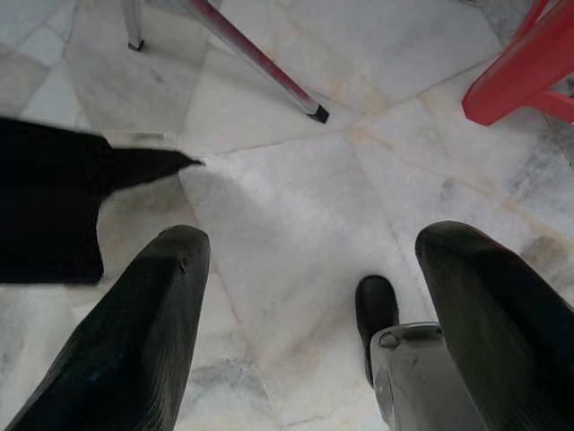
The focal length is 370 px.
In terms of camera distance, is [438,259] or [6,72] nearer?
[438,259]

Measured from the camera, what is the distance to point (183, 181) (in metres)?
0.691

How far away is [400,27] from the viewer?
0.660 m

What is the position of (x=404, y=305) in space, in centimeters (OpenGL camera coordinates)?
(18.8, -14.9, -62.2)

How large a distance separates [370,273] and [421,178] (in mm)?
187

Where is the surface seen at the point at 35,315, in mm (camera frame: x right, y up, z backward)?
(-511, -193, -717)

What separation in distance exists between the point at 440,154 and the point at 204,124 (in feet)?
1.423

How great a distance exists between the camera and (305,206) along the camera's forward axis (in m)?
0.656

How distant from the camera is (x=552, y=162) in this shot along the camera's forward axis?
2.002ft

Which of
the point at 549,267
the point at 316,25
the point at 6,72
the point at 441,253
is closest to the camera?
the point at 441,253

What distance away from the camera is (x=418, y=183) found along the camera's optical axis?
0.634 meters

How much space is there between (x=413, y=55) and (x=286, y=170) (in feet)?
1.001

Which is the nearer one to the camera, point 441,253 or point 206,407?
point 441,253

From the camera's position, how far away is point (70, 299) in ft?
2.322

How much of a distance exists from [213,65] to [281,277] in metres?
0.422

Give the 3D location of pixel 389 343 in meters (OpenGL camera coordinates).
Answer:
(0.081, -0.106, -0.310)

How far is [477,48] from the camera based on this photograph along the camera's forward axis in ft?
2.101

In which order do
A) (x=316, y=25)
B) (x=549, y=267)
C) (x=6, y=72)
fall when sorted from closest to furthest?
(x=549, y=267) < (x=316, y=25) < (x=6, y=72)

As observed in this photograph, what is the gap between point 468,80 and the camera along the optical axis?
63.8 centimetres

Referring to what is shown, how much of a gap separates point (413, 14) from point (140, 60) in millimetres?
530

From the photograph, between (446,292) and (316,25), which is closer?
(446,292)

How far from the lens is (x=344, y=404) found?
62.3 cm

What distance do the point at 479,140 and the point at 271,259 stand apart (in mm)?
415
